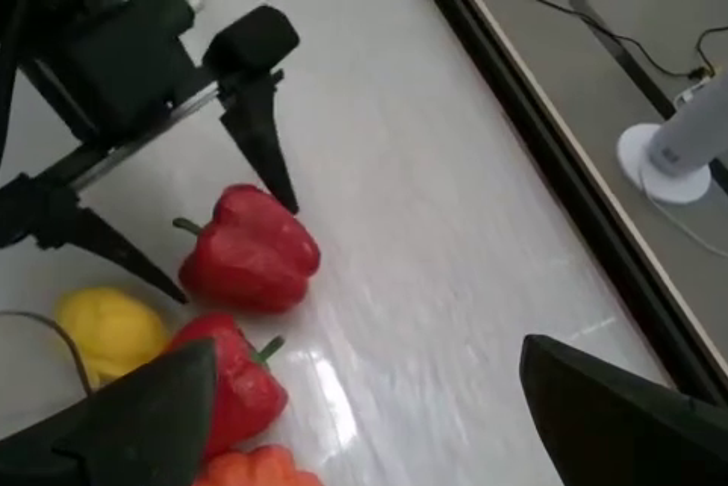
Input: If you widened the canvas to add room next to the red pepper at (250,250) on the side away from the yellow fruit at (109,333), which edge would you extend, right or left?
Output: right
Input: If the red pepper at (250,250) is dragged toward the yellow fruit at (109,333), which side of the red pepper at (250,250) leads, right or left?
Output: left
